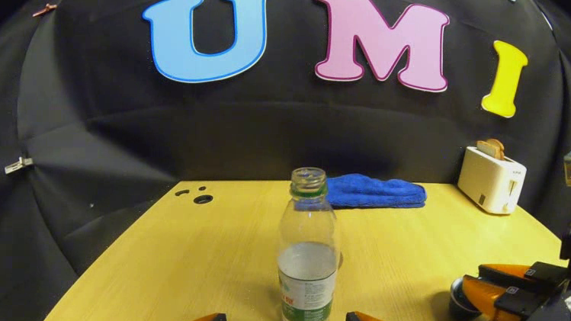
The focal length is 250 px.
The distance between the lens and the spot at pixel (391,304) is 0.268 meters.
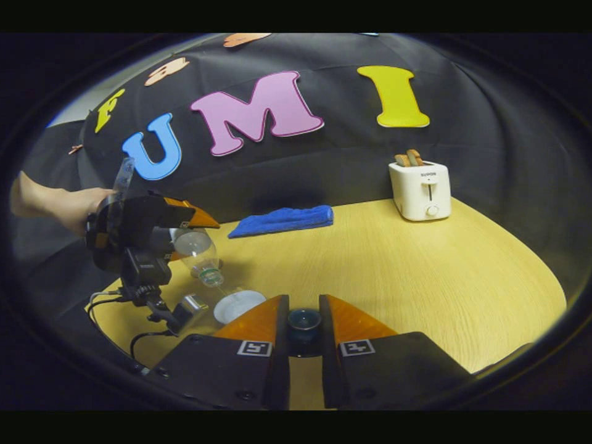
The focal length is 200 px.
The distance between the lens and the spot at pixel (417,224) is 0.467 meters.
